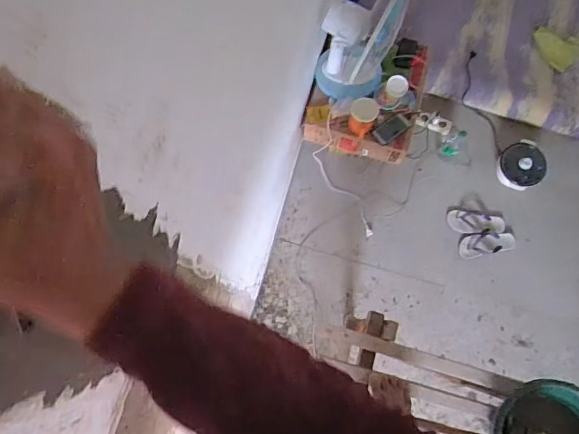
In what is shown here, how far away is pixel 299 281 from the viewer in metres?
2.07

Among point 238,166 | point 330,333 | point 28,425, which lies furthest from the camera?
point 330,333

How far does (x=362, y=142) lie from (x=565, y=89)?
856 mm

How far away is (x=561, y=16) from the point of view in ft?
5.95

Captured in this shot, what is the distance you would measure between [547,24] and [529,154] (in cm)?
51.2

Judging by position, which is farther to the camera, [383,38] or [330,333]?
[383,38]

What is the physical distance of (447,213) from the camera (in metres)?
2.06

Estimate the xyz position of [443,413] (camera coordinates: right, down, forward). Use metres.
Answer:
(0.634, 0.807, 1.927)

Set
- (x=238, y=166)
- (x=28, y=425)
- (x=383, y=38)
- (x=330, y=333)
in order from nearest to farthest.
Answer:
(x=28, y=425) → (x=238, y=166) → (x=330, y=333) → (x=383, y=38)

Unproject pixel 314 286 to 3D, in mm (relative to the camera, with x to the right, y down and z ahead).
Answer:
(110, 306, 2070)

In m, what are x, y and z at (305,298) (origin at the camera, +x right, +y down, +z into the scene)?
(0.069, 0.359, 2.055)

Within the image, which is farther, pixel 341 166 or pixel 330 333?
pixel 341 166

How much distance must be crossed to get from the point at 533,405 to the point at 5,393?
115.3 cm

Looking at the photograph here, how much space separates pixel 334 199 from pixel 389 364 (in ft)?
2.41

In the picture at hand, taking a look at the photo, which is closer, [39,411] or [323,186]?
[39,411]

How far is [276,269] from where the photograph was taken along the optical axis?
2.08 m

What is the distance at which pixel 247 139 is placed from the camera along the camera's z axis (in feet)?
3.33

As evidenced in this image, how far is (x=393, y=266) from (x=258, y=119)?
4.032 feet

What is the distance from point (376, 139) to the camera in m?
1.77

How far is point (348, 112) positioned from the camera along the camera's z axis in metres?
1.72

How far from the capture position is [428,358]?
51.96 inches

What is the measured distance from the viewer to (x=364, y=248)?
2092 mm

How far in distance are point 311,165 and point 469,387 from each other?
1075 mm
